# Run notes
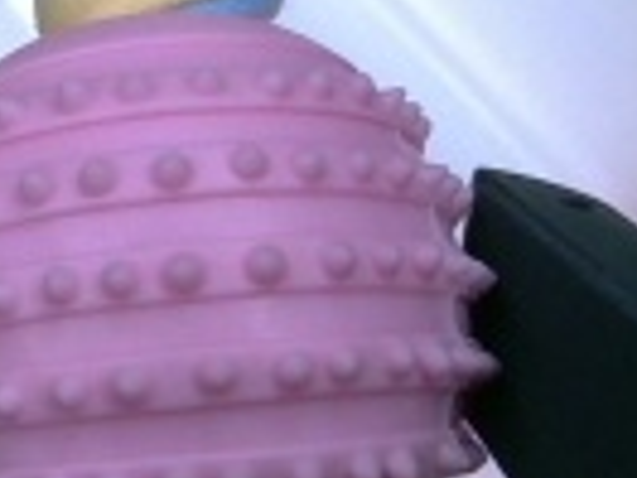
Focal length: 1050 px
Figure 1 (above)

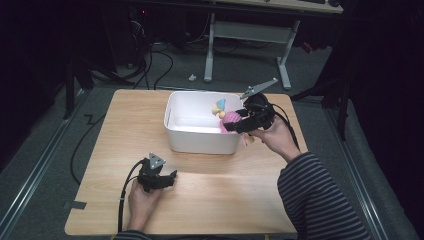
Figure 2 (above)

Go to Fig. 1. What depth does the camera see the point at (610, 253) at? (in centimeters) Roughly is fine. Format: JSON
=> {"result_cm": 9}
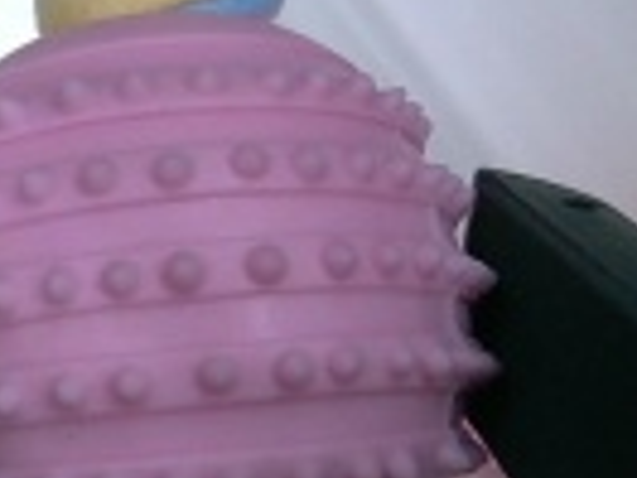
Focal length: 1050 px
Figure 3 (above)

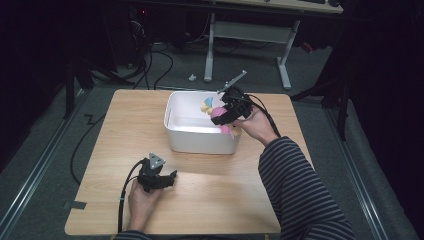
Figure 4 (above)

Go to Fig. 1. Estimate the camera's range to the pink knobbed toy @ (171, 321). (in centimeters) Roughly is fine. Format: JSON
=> {"result_cm": 8}
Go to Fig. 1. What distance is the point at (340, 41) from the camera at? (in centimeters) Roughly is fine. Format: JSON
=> {"result_cm": 37}
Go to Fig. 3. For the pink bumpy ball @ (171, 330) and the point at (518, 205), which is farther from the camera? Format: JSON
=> {"result": "point at (518, 205)"}
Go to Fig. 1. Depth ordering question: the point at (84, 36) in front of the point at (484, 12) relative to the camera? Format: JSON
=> {"result": true}
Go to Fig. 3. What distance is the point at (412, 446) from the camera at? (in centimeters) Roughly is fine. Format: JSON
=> {"result_cm": 8}
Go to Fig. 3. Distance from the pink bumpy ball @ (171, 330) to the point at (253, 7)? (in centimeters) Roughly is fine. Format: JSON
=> {"result_cm": 4}
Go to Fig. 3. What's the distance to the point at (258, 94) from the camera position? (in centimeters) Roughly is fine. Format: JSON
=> {"result_cm": 8}
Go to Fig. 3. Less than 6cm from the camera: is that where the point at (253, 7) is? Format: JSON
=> {"result": false}
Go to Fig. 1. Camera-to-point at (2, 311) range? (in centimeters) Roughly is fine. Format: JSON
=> {"result_cm": 8}
